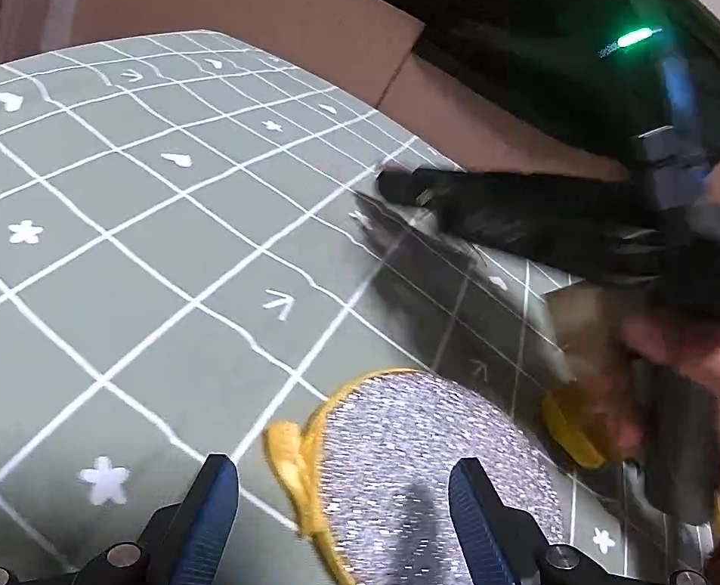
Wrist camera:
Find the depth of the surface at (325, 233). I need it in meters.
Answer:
0.232 meters.
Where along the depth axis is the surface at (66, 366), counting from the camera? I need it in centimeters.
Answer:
11.6 centimeters.
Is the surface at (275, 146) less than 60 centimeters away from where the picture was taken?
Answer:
Yes.
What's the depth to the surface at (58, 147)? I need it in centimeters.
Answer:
17.8 centimeters.
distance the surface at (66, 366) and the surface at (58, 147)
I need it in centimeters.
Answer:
12.4 centimeters.
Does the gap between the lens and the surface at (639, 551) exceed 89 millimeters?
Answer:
Yes.
